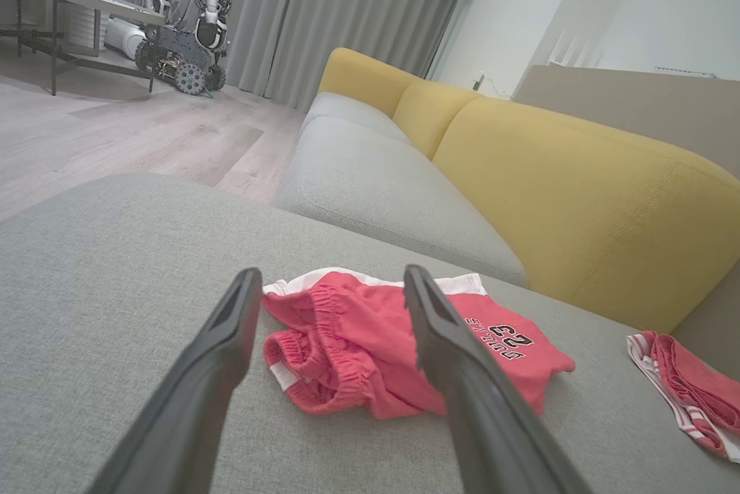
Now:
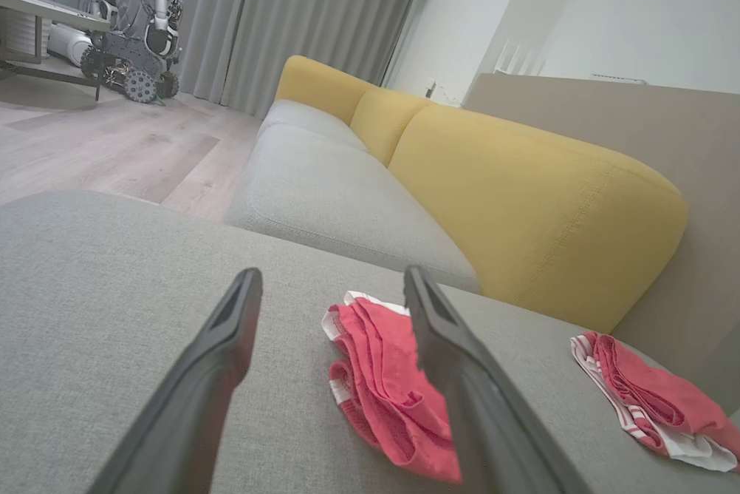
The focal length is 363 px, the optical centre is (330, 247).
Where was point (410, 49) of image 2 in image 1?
[458, 40]
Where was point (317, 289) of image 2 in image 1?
[373, 273]
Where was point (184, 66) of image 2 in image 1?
[231, 60]
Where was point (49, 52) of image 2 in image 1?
[106, 45]
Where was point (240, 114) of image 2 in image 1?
[283, 107]
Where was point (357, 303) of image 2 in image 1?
hidden
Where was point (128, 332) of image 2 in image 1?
[207, 299]
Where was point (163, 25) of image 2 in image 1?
[213, 19]
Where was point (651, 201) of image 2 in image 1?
[718, 200]
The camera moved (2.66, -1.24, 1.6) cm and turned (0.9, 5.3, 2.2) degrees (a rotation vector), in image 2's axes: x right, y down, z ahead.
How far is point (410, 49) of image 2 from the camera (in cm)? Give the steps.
Match in image 1: (458, 40)
Lens distortion: small
Without the rotation = (458, 40) rotated by (-0.9, -5.3, -2.2) degrees = (413, 49)
Disparity in x = 413 − 410 = 3 px, too small to triangulate
Depth ≈ 290.9 cm
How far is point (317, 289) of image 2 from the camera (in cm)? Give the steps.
Match in image 1: (373, 273)
Lens distortion: small
Without the rotation = (373, 273) rotated by (-0.9, -5.3, -2.2) degrees = (340, 278)
Disparity in x = 340 − 317 = 23 px
Pixels from centre = 340 − 330 = 10 px
Depth = (focal length × move right − pixels from centre × move ahead) ÷ disparity = (363 × 2.66 − 10 × 1.6) ÷ 23 = (965.58 − 16) ÷ 23 = 949.58 ÷ 23 = 41.3 cm
